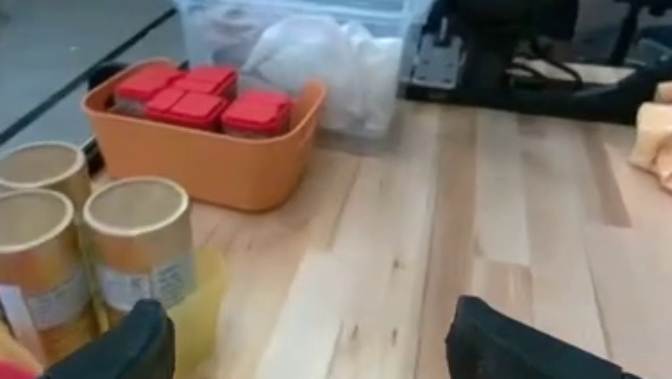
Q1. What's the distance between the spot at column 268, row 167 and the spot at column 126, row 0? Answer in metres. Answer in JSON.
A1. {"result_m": 4.299}

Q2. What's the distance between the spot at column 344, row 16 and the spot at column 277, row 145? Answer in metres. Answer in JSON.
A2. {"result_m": 0.173}

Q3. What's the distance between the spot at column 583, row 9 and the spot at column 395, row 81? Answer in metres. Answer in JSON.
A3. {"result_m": 2.585}

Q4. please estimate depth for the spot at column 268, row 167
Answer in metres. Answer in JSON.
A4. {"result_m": 0.486}

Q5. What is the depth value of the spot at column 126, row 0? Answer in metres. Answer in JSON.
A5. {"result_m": 4.256}

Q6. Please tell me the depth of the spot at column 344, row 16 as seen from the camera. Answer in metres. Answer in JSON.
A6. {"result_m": 0.577}

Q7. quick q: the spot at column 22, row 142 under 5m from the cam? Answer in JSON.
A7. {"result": true}

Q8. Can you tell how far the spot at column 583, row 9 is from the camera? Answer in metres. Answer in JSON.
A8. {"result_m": 2.856}

